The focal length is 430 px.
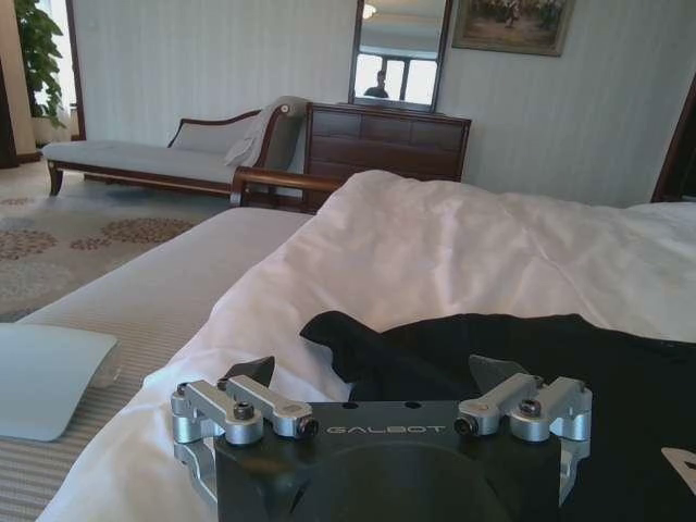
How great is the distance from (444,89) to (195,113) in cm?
206.2

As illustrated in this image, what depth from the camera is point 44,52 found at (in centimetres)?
432.2

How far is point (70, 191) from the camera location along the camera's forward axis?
3377 mm

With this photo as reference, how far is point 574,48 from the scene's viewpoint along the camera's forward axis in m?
3.13

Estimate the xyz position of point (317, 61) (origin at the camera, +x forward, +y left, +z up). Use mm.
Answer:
(3372, 264, 1623)

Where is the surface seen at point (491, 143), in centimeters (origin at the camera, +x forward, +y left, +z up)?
(341.5, -111.9, 99.0)

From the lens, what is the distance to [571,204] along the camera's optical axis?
4.908 ft

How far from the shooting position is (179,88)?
3.56m

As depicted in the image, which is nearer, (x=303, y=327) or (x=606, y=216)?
(x=303, y=327)

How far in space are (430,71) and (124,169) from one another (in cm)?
237.9

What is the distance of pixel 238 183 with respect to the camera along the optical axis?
1738mm

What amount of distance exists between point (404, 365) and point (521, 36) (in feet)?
11.51

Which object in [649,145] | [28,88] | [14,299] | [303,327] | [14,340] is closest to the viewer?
[303,327]

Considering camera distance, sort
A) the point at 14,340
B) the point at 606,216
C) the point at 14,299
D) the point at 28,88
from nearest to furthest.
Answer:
the point at 14,340 < the point at 606,216 < the point at 14,299 < the point at 28,88

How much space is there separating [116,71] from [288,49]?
1.48 m

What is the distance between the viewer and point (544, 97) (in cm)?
325.9

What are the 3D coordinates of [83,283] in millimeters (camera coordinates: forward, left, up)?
(1916, 1200, -72)

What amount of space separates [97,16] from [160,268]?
3541 mm

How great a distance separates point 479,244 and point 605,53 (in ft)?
10.39

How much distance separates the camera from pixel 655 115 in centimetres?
320.7

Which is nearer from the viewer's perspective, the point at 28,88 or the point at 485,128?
the point at 485,128

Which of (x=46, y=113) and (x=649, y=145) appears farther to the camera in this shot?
(x=46, y=113)

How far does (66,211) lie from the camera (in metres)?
2.88
